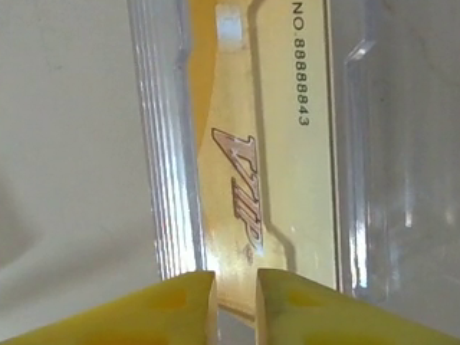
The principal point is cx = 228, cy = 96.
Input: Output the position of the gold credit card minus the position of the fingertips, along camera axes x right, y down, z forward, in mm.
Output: [6, -45, 24]
